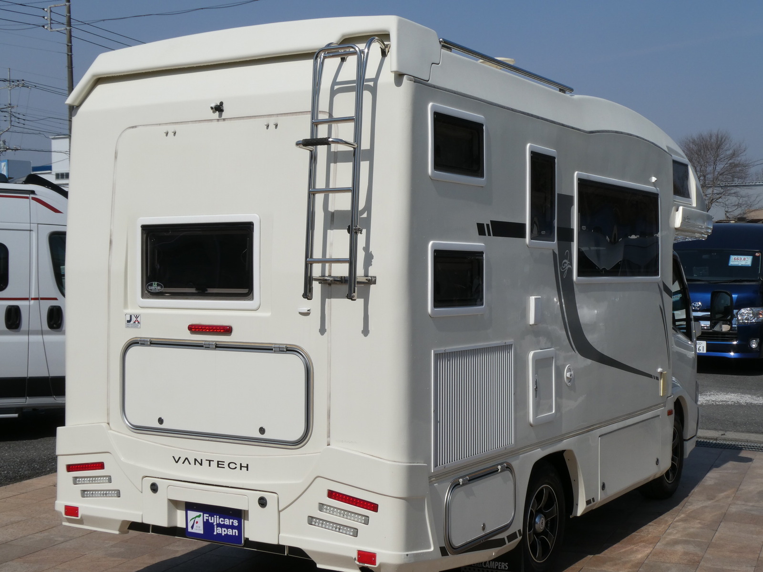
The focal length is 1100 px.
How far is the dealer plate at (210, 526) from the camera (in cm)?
502.7
